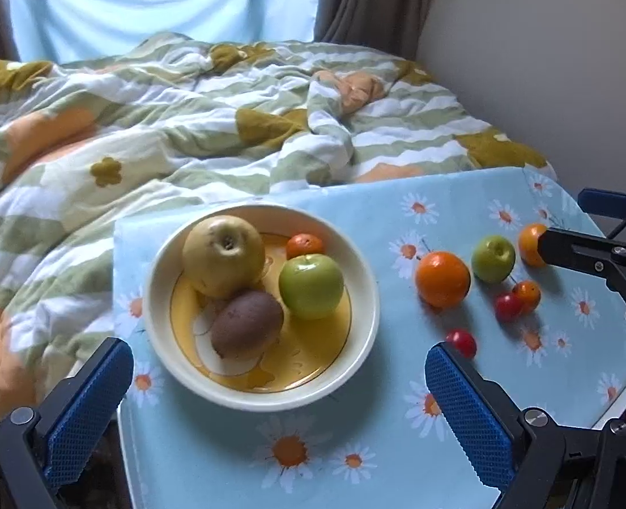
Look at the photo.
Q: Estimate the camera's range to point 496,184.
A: 0.494 m
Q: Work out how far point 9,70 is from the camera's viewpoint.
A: 0.558 m
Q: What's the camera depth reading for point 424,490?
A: 0.230 m
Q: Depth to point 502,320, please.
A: 0.334 m
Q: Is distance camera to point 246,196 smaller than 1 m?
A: yes
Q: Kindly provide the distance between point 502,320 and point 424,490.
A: 0.195 m
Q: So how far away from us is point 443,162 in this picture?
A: 0.735 m
